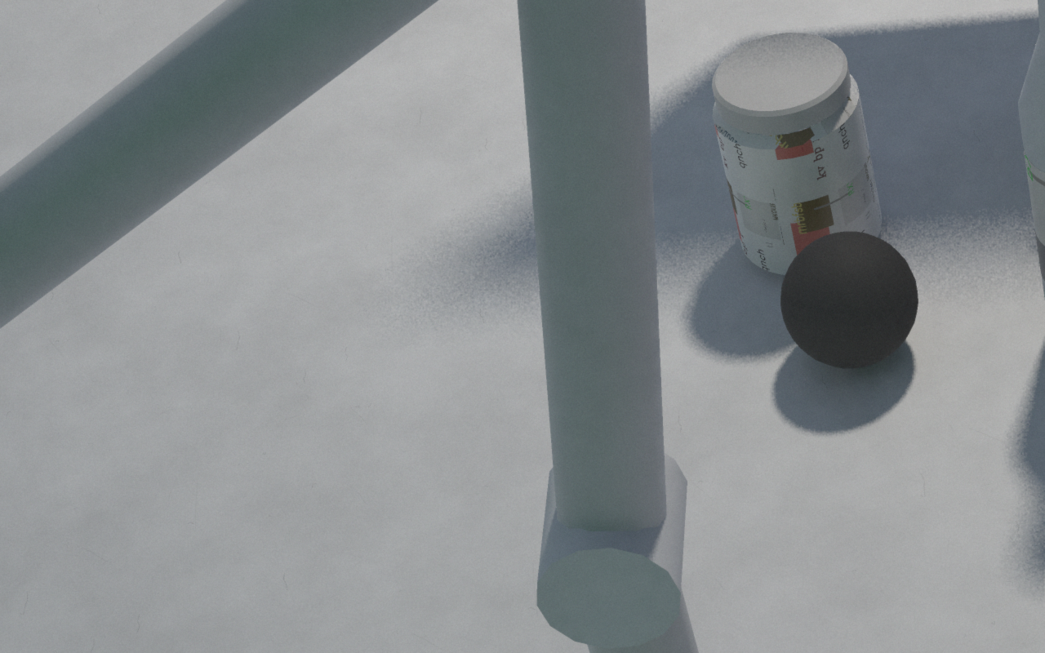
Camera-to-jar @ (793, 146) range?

1.42 m

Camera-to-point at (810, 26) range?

1.65 m

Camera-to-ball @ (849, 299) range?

1.38 m

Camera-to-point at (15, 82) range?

1.79 m

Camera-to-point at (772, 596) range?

1.32 m

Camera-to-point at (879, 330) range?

1.39 m

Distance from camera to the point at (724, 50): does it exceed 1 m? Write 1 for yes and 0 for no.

1

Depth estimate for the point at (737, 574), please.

1.34 m

